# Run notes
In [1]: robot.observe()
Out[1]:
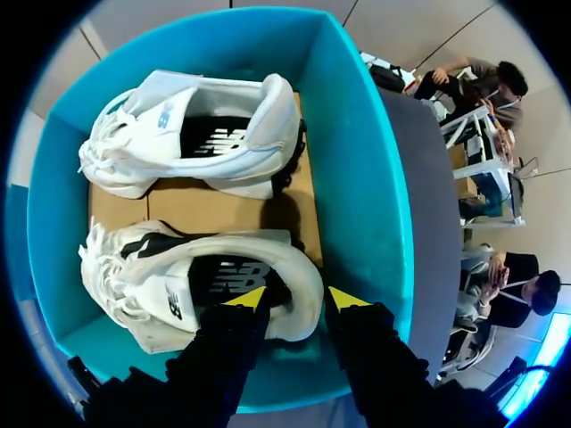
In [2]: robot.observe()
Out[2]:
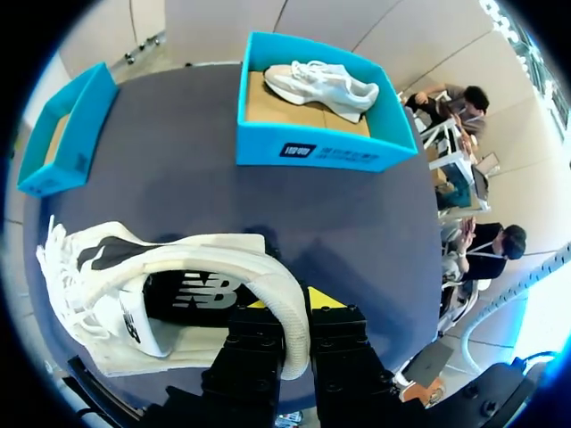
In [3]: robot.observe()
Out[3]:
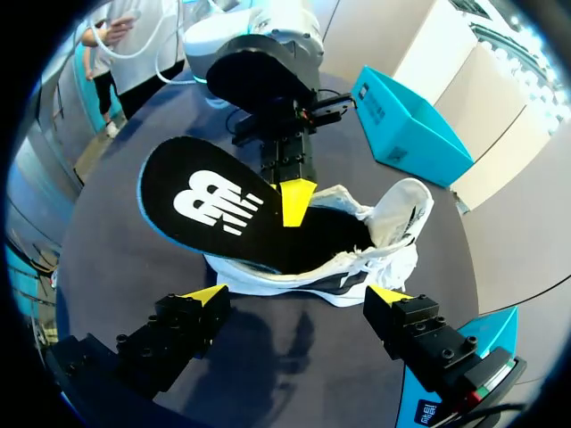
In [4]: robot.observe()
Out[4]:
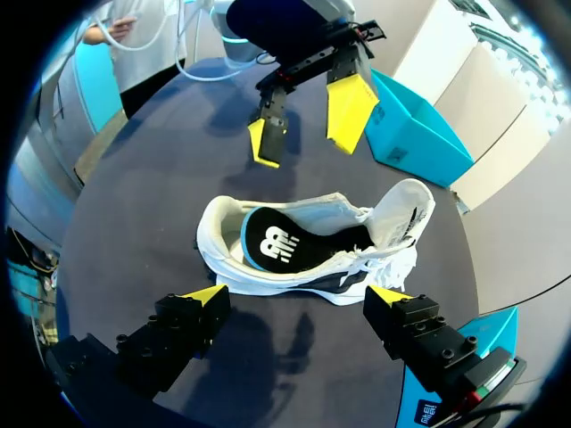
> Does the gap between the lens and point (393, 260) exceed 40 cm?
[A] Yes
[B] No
B
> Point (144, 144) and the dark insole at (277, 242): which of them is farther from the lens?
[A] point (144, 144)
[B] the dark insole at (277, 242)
A
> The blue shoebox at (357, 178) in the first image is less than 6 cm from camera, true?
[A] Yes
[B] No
B
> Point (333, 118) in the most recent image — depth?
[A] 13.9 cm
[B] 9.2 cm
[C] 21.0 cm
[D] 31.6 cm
B
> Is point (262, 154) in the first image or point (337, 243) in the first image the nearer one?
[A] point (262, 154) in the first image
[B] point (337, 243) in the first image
A
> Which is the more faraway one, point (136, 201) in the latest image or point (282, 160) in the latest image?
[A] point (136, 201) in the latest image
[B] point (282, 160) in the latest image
B
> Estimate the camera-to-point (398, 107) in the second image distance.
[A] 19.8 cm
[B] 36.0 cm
B
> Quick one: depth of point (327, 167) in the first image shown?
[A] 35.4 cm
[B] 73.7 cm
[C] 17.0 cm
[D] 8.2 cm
C
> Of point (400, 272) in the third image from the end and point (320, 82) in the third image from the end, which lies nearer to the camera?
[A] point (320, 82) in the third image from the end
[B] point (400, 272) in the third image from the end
A
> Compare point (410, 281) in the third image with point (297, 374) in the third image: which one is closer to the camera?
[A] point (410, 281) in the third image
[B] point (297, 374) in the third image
B
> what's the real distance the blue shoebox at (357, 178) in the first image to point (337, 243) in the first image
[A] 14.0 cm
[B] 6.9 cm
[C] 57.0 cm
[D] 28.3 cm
B
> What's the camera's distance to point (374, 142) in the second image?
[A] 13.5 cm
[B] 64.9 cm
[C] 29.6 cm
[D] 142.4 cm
C
